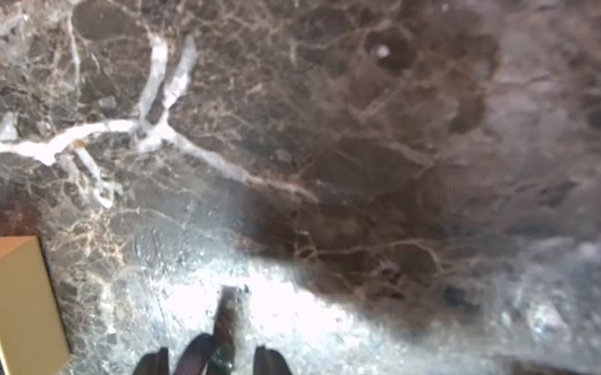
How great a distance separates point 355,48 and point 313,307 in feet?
0.212

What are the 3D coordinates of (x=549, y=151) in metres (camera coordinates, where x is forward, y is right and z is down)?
(0.096, 0.048, -0.008)

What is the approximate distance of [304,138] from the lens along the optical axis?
0.104 meters

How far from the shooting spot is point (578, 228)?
3.92 inches

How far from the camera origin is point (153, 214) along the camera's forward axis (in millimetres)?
120

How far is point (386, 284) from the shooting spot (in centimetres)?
11.2

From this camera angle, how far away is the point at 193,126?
10.8cm

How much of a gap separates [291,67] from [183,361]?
0.081 metres

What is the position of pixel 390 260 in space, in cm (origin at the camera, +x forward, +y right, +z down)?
(11.0, 2.0, 1.6)

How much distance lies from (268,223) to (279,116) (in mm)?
28

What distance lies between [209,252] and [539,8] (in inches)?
3.67

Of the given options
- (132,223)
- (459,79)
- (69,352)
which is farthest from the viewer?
(69,352)

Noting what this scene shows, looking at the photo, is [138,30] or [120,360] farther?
[120,360]

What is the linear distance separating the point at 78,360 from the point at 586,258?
0.513 feet

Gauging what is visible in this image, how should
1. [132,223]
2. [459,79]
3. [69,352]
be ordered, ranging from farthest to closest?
[69,352], [132,223], [459,79]

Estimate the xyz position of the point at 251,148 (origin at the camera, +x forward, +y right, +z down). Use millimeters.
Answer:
(107, -14, -10)

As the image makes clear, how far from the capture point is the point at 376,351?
11.9 cm

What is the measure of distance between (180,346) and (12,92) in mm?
97

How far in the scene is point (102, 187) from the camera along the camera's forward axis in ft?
0.394

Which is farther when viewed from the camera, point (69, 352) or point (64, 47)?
point (69, 352)

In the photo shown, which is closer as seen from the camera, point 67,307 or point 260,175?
point 260,175

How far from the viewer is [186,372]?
115mm

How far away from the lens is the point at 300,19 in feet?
0.310
